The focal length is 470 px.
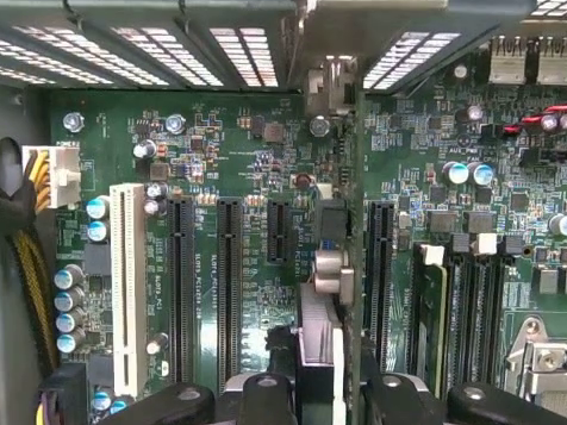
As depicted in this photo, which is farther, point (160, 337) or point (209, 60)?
point (160, 337)

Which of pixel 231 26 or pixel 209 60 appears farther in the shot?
pixel 209 60

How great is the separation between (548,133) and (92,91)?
0.607ft

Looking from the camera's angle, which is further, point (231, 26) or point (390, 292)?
point (390, 292)

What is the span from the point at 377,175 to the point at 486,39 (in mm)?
94

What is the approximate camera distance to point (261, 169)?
193 millimetres

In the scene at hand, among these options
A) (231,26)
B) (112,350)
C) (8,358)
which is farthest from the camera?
(112,350)

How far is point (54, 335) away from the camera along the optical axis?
19.9 centimetres

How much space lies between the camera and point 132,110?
0.191m

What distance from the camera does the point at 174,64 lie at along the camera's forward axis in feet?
0.451

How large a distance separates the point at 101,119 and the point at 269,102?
0.069 metres

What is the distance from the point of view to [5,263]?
0.582 feet

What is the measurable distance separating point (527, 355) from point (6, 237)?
21.3 centimetres

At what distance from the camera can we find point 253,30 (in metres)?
0.098

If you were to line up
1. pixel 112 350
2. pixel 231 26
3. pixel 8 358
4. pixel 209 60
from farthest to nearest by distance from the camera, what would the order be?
1. pixel 112 350
2. pixel 8 358
3. pixel 209 60
4. pixel 231 26

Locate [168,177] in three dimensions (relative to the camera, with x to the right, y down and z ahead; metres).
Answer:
(-0.047, -0.014, 0.194)

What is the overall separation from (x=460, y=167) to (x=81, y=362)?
0.584 ft

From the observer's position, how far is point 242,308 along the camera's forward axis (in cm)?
19.9

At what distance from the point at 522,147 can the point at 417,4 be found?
131mm

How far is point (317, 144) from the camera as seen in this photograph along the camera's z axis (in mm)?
191

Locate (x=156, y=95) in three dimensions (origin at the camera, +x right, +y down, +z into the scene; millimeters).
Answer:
(-51, -47, 191)

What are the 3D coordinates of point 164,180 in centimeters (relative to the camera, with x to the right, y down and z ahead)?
(-4.8, -1.3, 19.3)

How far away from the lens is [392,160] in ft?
0.626
